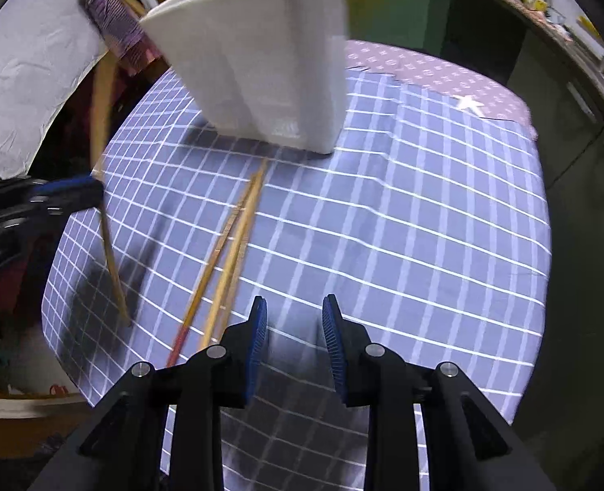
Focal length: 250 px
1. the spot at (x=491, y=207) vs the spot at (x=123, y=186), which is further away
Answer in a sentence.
The spot at (x=123, y=186) is further away.
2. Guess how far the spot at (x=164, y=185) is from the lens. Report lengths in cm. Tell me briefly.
Roughly 23.3 cm.
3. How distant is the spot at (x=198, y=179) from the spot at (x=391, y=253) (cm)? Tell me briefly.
roughly 19.0 cm
